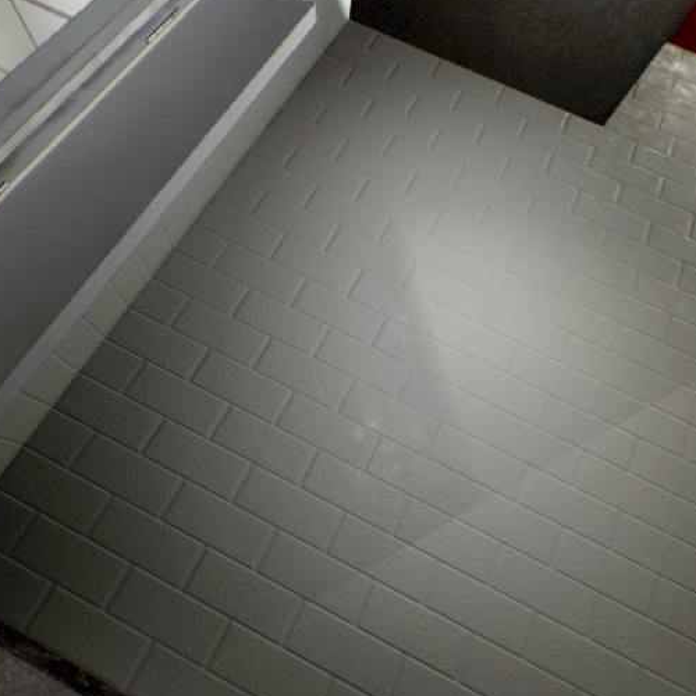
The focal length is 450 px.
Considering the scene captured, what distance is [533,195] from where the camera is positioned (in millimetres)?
2376

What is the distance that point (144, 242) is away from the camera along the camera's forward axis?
5.95 ft

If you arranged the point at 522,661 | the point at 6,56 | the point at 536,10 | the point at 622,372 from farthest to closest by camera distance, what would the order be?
1. the point at 6,56
2. the point at 536,10
3. the point at 622,372
4. the point at 522,661

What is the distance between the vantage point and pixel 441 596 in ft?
5.26

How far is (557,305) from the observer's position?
214 cm

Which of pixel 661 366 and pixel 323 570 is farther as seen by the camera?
pixel 661 366

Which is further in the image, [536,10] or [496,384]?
[536,10]

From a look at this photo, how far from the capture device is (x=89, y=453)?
1.67 meters

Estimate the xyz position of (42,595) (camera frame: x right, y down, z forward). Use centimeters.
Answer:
(-106, 85, 147)

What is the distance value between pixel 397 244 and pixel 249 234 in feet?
2.30

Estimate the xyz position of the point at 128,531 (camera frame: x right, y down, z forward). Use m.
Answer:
(-0.80, 0.67, 1.58)

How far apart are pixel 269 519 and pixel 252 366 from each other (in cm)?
62

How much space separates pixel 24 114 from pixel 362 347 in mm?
1342

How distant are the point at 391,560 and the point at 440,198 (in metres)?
1.72

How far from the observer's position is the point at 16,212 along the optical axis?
1.11 m

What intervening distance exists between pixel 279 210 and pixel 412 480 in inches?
54.9

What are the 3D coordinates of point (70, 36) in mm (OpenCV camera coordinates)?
(-825, -919, 1347)

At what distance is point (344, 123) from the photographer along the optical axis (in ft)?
7.99

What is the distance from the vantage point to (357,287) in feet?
6.77

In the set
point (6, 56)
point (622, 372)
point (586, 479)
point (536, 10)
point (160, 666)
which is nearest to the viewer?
point (160, 666)

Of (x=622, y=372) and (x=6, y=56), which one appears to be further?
(x=6, y=56)

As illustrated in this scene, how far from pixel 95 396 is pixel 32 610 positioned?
765 mm

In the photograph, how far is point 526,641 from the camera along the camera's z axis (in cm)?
158
